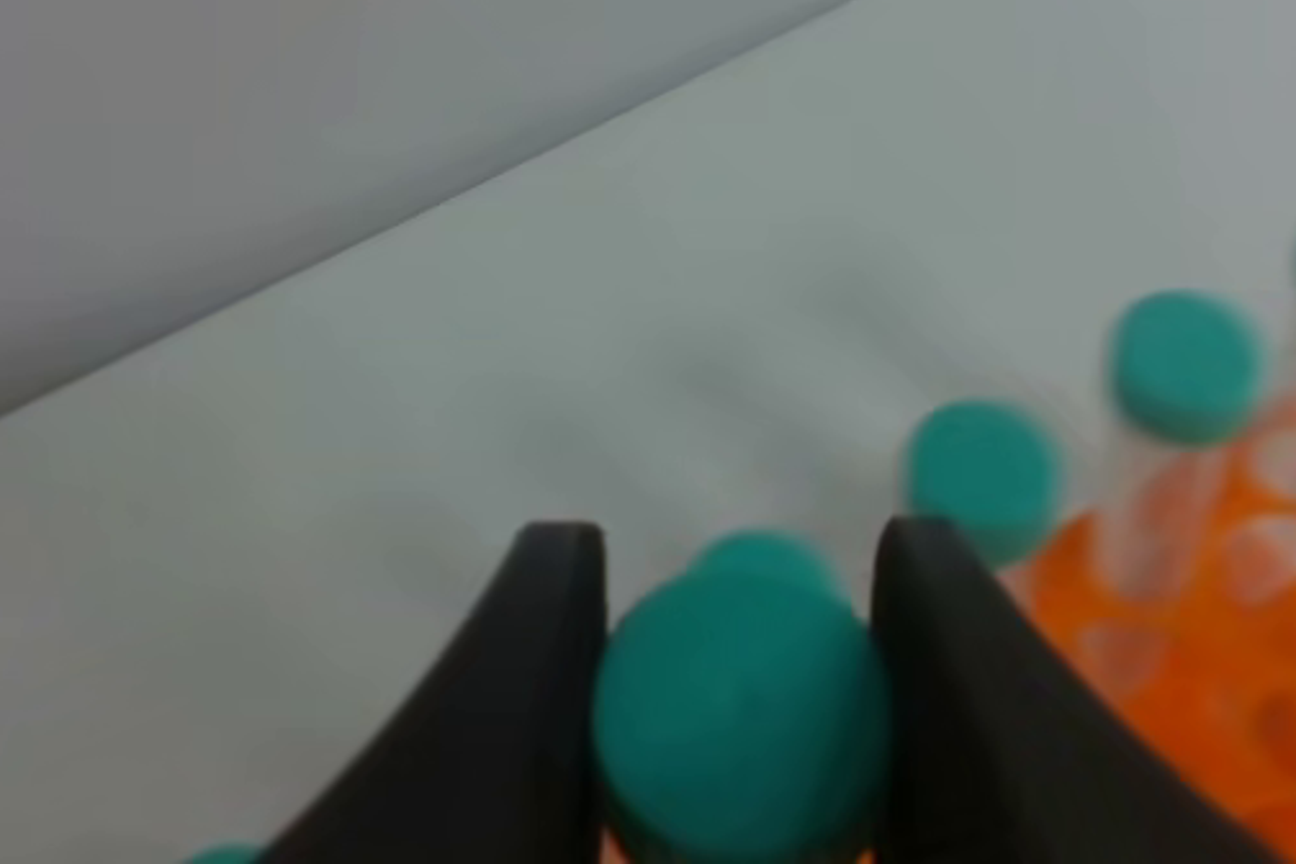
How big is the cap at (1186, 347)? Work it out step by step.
Actual span ≈ 2.3 cm
Edge pixels: (1186, 291), (1186, 443)
Span in pixels = 443 − 291 = 152 px
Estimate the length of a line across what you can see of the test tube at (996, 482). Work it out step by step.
Actual span ≈ 2.3 cm
Edge pixels: (920, 422), (1053, 528)
Span in pixels = √((1053 − 920)² + (528 − 422)²) = 170 px
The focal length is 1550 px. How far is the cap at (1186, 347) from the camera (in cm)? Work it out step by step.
Distance = focal length × actual span ÷ span in pixels = 1550 × 2.3 ÷ 152 = 23.5 cm
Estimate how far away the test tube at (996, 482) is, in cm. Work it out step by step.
Distance = focal length × actual span ÷ span in pixels = 1550 × 2.3 ÷ 170 = 21.0 cm
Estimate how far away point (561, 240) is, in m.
0.399
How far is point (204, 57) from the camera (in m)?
0.359
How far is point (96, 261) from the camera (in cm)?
37.9
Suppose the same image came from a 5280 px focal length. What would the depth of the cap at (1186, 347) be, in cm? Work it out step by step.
Distance = focal length × actual span ÷ span in pixels = 5280 × 2.3 ÷ 152 = 79.9 cm
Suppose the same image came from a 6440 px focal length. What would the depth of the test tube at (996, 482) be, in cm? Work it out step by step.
Distance = focal length × actual span ÷ span in pixels = 6440 × 2.3 ÷ 170 = 87.1 cm
